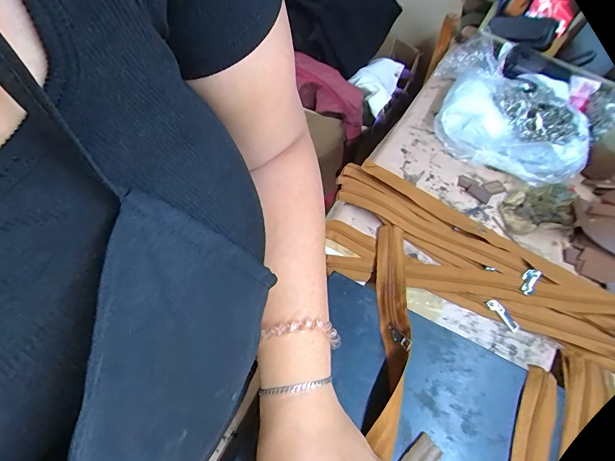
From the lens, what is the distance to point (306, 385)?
25.8 cm

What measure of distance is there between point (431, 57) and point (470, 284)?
56.1cm

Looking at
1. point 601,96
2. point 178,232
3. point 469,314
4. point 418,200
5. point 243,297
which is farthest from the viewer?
point 601,96

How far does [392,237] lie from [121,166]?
0.336m

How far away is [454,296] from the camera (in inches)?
15.63

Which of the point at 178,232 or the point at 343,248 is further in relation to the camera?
the point at 343,248

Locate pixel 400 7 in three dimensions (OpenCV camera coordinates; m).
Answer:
(0.220, -0.532, 0.850)

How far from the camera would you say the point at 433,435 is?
30.3 cm

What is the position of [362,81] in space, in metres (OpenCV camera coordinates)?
(0.107, -0.295, 0.704)

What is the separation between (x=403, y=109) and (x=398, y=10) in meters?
0.335

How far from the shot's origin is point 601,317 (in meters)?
0.390

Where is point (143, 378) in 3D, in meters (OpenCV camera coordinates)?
(-0.065, 0.059, 0.141)

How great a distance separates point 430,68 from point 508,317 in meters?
0.577

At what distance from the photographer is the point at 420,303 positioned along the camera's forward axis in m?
0.391

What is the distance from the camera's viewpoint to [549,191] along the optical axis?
1.474 ft

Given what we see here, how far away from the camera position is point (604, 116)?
0.569 metres

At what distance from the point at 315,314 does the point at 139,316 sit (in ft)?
0.522

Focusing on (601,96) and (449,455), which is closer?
(449,455)

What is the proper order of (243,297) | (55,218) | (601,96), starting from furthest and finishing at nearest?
(601,96), (243,297), (55,218)

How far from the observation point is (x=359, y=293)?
1.188 ft

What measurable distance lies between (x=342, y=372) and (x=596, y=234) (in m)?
0.382

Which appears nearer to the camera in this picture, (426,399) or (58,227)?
(58,227)

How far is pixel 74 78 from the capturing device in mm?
123
